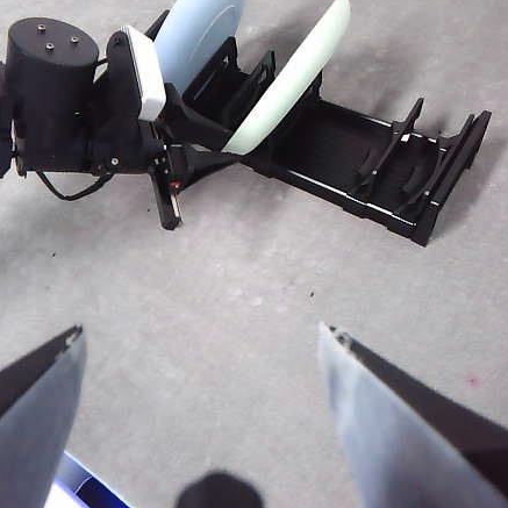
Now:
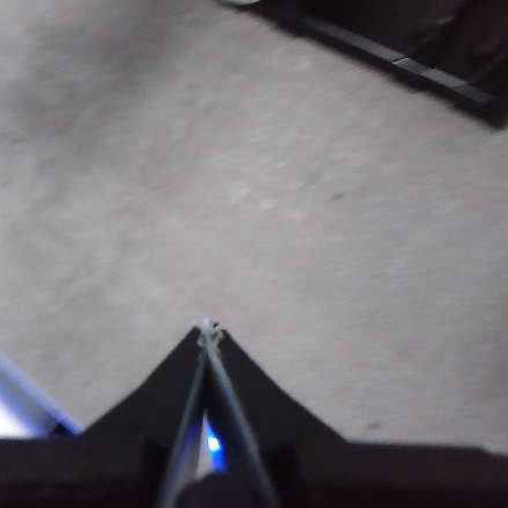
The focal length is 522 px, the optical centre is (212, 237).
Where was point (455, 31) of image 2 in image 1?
[387, 175]
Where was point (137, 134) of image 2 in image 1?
[154, 248]
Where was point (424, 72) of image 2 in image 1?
[367, 204]
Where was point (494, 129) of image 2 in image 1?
[421, 244]
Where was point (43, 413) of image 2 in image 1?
[80, 479]
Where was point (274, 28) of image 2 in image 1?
[257, 170]
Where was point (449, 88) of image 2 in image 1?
[386, 215]
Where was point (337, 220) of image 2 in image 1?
[312, 312]
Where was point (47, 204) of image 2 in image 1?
[81, 304]
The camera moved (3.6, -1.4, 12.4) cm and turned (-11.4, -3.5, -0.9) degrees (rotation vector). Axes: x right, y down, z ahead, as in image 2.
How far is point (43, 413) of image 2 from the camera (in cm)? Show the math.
Match in image 1: (80, 479)
Lens distortion: small
With the camera's turn undone = (80, 479) rotated by (11.4, 3.5, 0.9) degrees = (118, 358)
Shift in x = 118 - 43 = 75 px
Pixels from centre = 118 - 212 = -94 px
Depth = (focal length · move right - pixels from centre · move ahead) / shift = (522 · 3.6 - (-94) · 12.4) / 75 = (1879.2 - (-1165.6)) / 75 = 3044.8 / 75 = 40.6 cm
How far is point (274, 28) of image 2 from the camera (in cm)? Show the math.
Match in image 1: (257, 170)
Lens distortion: small
With the camera's turn undone = (257, 170) rotated by (11.4, 3.5, 0.9) degrees = (294, 60)
Shift in y = 60 - 28 = 32 px
Pixels from centre = 60 - 237 = -177 px
Depth = (focal length · move down - pixels from centre · move ahead) / shift = (522 · (-1.4) - (-177) · 12.4) / 32 = (-730.8 - (-2194.8)) / 32 = 1464 / 32 = 45.8 cm
